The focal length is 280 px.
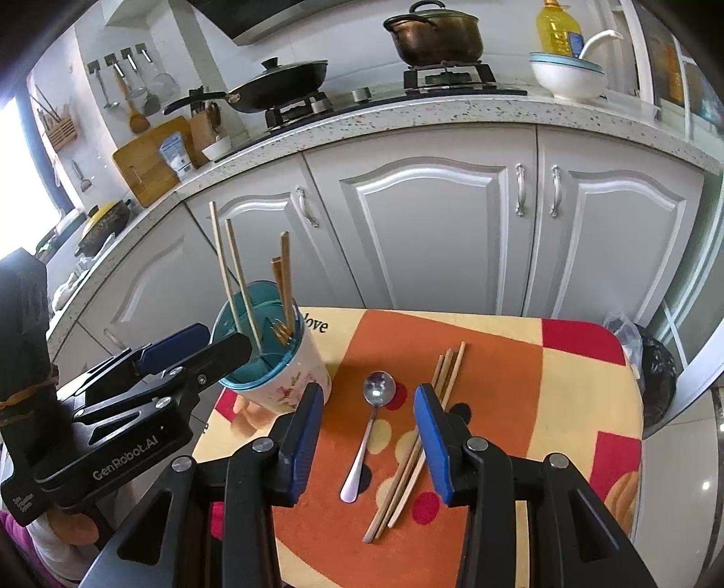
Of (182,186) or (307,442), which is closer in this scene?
(307,442)

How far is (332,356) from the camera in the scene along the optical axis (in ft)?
1.295

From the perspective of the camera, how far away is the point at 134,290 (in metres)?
0.546

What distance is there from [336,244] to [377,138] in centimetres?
29.2

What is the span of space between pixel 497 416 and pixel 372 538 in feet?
0.614

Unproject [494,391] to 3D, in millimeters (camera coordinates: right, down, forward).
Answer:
(150, 82, 291)

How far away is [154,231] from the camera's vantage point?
0.580m

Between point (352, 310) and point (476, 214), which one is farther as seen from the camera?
point (476, 214)

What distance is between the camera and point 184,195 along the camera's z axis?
0.606 meters

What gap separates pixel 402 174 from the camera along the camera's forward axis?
47.0cm

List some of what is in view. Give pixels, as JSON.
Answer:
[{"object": "cup", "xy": [276, 362]}]

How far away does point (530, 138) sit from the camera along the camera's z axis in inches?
12.99

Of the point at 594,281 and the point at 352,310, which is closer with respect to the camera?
the point at 352,310

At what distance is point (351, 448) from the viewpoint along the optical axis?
299 millimetres

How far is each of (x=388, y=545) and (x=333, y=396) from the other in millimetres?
198

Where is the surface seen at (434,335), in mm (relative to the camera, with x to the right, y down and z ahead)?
(94, 20, 366)

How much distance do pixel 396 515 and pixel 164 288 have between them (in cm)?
77.8

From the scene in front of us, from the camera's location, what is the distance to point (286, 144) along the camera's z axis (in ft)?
1.462
